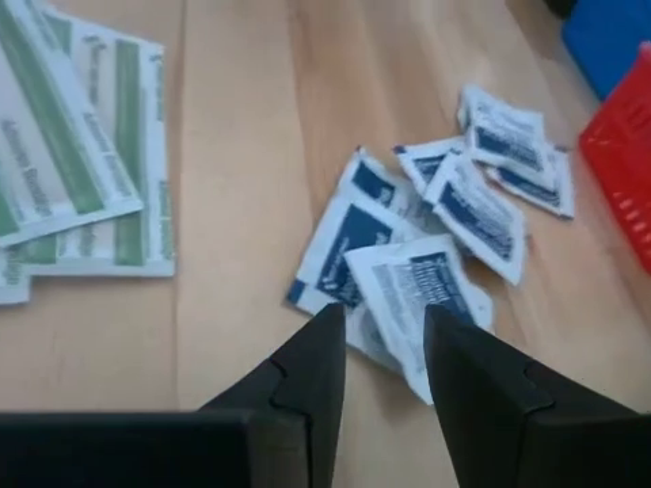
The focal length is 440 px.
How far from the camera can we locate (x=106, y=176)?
0.129 m

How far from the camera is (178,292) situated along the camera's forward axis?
0.408 ft

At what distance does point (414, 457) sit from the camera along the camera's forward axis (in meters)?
0.124

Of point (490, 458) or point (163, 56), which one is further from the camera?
point (163, 56)

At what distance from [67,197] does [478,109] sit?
191 millimetres

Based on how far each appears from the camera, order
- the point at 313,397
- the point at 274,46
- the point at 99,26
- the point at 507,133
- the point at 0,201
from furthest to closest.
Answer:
the point at 507,133 → the point at 274,46 → the point at 99,26 → the point at 0,201 → the point at 313,397

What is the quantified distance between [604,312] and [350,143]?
5.21 inches

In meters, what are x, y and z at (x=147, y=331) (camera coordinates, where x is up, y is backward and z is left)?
(-0.023, -0.116, 0.046)

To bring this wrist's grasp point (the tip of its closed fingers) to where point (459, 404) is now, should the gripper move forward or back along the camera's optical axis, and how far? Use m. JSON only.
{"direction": "back", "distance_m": 0.027}

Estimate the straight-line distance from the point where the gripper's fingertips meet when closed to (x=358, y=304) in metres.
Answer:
0.033

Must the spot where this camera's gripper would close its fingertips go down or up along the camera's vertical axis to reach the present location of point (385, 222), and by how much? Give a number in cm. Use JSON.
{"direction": "up", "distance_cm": 2.7}

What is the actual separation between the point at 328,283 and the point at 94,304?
66 millimetres

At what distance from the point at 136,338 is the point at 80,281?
21 millimetres

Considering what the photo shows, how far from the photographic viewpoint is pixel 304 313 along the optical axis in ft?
0.442

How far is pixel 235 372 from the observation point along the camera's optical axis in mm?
119

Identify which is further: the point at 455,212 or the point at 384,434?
the point at 455,212

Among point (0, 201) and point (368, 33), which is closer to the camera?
point (0, 201)

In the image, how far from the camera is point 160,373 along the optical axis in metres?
0.112

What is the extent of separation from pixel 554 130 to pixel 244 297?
0.698 ft

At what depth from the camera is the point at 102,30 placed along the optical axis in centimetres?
15.3

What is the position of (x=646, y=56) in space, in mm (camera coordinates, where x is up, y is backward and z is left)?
(92, -206, -156)

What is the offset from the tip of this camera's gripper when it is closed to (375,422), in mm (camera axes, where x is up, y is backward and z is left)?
(-32, -17, 1)

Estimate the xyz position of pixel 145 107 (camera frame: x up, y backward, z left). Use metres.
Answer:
(0.046, -0.150, 0.060)

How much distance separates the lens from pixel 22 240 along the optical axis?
0.113 metres

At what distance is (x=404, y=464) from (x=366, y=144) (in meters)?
0.121

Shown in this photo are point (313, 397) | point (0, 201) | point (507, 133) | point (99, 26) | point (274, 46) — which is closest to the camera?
point (313, 397)

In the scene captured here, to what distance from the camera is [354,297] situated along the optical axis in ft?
0.464
